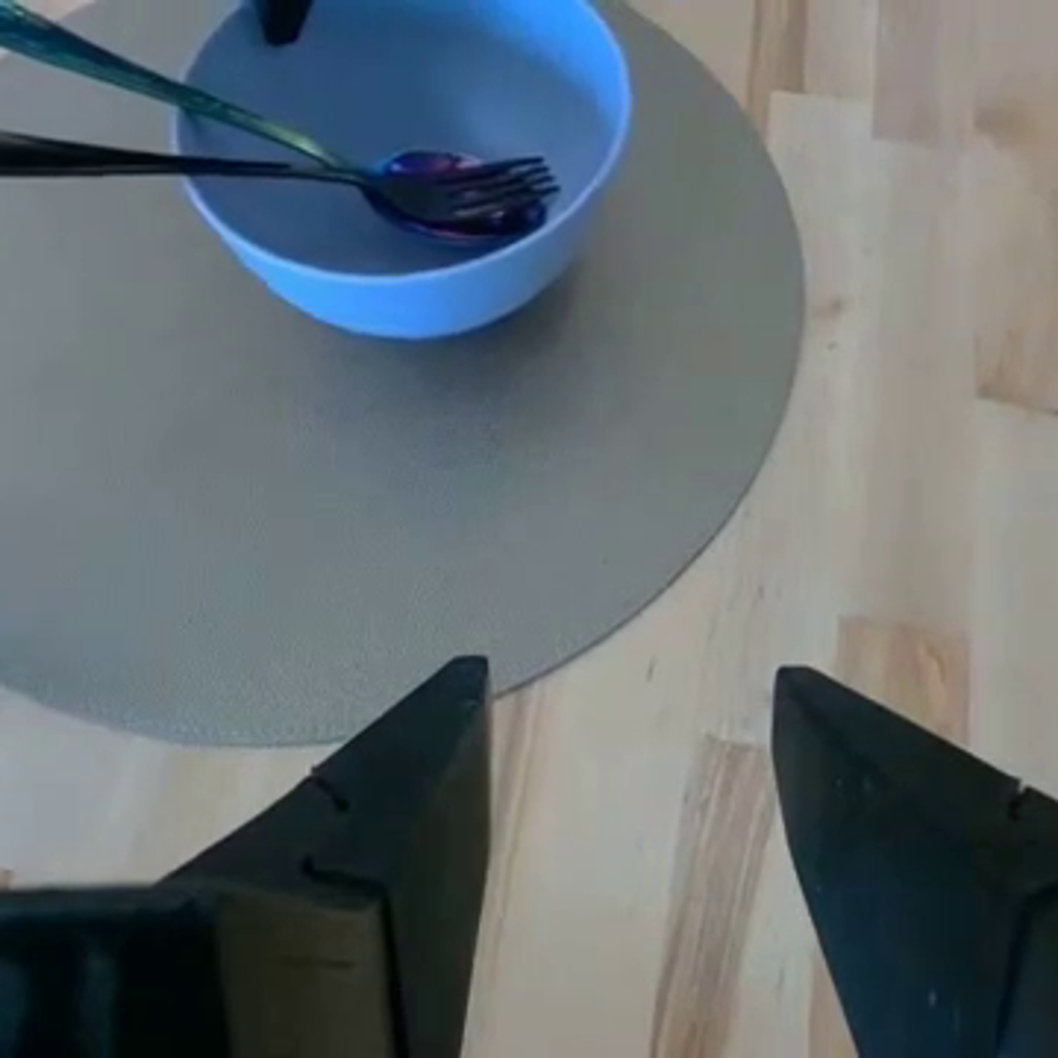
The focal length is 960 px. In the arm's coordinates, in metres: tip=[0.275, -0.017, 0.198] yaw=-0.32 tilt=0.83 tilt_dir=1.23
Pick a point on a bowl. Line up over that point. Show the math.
Bowl: at (486, 77)
Where the gripper would land: (578, 908)
Gap right in the image ≈ -0.034 m
Gap up in the image ≈ 0.285 m
Image right, in the arm's axes = (cos(yaw), sin(yaw)) = (cos(-0.32), sin(-0.32)) = (0.949, -0.315)
Image up, in the arm's axes = (-sin(yaw), cos(yaw)) = (0.315, 0.949)
Move = gap right × image right + gap up × image up = -0.034 × (0.949, -0.315) + 0.285 × (0.315, 0.949) = (0.058, 0.281) m
New position = tip + move = (0.275, -0.017) + (0.058, 0.281) = (0.333, 0.264) m
Distance to move = √(0.058² + 0.281²) = 0.287 m
Lined up already (within 0.02 m)? 0.287 ≥ 0.02, so no
